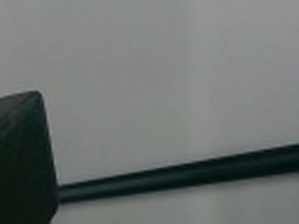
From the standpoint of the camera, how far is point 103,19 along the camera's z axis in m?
0.162

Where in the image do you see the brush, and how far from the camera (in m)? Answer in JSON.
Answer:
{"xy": [267, 159], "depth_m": 0.140}

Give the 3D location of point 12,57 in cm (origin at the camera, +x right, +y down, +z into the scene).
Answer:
(-4.0, -1.6, 16.7)

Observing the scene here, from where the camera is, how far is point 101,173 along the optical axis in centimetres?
15.4

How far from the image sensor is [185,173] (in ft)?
0.480

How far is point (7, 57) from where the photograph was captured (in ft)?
0.549

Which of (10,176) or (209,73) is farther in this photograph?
(209,73)

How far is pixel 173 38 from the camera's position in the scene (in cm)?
15.5

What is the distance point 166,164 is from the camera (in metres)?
0.150

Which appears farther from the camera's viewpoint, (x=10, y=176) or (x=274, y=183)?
(x=274, y=183)

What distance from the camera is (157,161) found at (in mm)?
150

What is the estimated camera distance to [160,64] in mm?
155

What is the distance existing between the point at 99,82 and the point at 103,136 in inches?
0.64

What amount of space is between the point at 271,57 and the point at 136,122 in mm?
44

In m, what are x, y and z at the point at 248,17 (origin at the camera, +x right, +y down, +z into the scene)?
(0.030, -0.028, 0.151)

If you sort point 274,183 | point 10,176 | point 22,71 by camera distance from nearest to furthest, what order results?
point 10,176
point 274,183
point 22,71

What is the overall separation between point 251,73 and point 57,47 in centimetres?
5.9

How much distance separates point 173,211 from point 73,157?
0.111 feet
